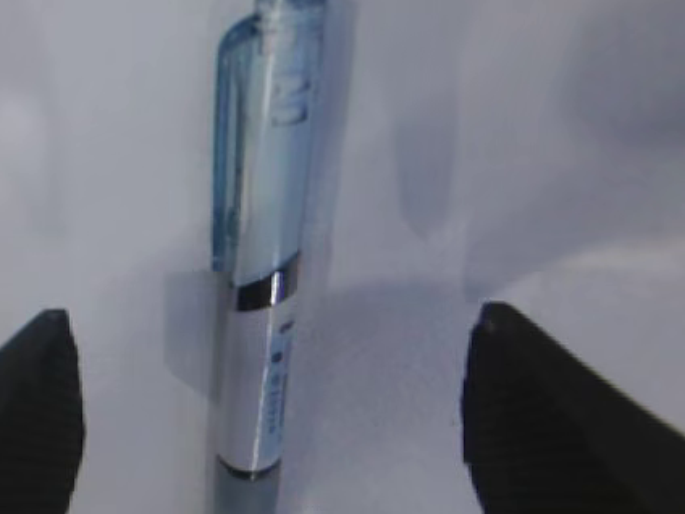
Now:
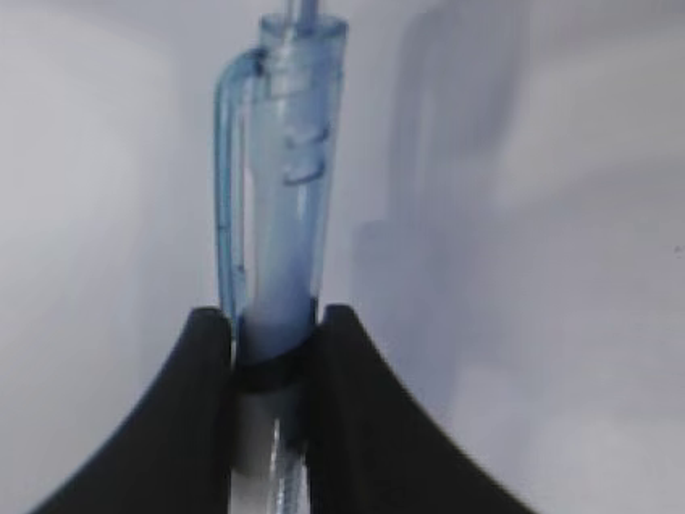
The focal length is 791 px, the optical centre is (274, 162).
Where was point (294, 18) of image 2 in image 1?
moved
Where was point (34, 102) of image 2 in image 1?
out of view
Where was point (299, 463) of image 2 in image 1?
moved
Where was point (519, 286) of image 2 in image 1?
[550, 239]
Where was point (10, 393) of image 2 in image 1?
out of view
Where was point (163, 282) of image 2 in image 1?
[156, 154]
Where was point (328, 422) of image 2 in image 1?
on the gripper
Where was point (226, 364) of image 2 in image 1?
on the gripper
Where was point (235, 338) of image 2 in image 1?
on the gripper
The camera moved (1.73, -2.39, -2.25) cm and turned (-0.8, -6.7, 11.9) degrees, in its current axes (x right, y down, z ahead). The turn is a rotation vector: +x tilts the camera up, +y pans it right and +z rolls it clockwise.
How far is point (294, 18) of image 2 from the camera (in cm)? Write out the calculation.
Same point in image 1: it moved, so can't triangulate
Depth by eye ≈ 9.5 cm
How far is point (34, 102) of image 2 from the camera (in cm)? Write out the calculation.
Same point in image 1: out of view, so can't triangulate
Depth by eye ≈ 14.2 cm
